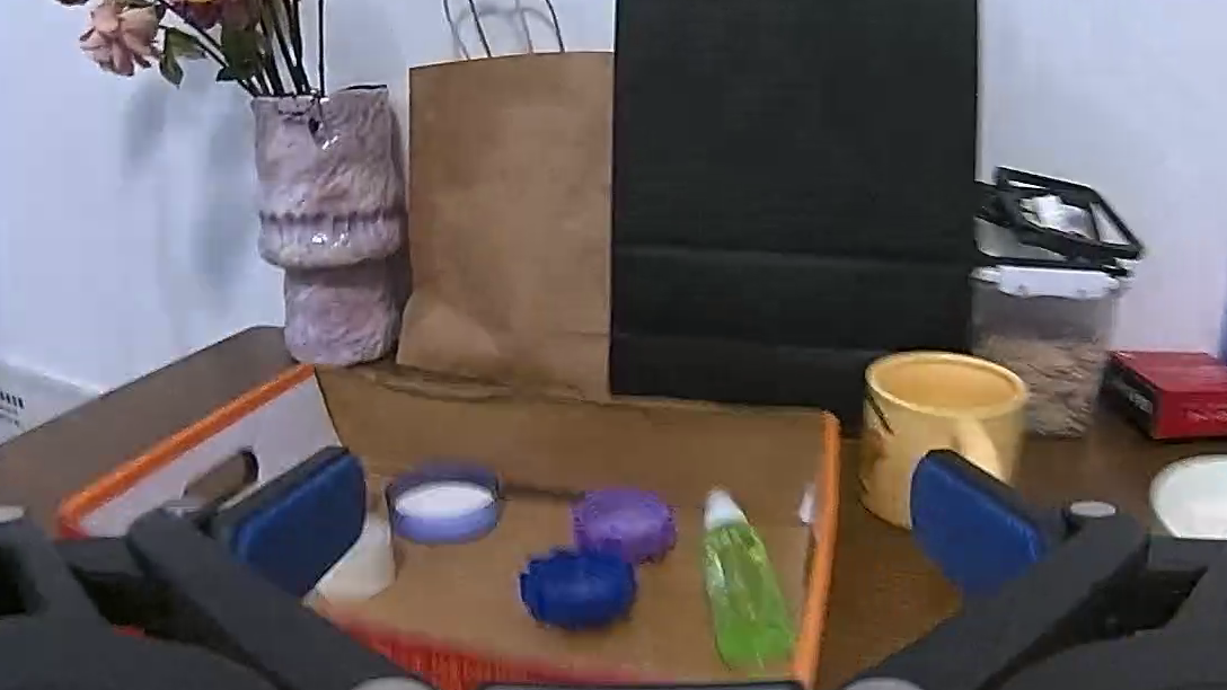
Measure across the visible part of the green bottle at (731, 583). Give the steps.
Physical span ≈ 3.3 cm
Opposite edges: (704, 588), (777, 576)
Span in pixels = sqrt((777 - 704)^2 + (588 - 576)^2) = 74 px
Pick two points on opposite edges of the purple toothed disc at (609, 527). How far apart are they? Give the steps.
Physical span ≈ 5.5 cm
Opposite edges: (571, 527), (677, 527)
Span in pixels = 677 - 571 = 106 px
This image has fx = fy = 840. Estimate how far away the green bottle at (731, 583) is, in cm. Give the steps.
Depth = focal length * physical span / span in pixels = 840 * 3.3 / 74 = 37.5 cm
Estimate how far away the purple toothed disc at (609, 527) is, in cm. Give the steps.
Depth = focal length * physical span / span in pixels = 840 * 5.5 / 106 = 43.6 cm
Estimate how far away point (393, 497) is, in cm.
44.9
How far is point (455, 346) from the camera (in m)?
0.685
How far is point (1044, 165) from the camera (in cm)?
59.8
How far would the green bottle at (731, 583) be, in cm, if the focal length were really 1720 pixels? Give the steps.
Depth = focal length * physical span / span in pixels = 1720 * 3.3 / 74 = 76.7 cm
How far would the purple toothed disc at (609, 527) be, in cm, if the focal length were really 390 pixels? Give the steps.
Depth = focal length * physical span / span in pixels = 390 * 5.5 / 106 = 20.2 cm
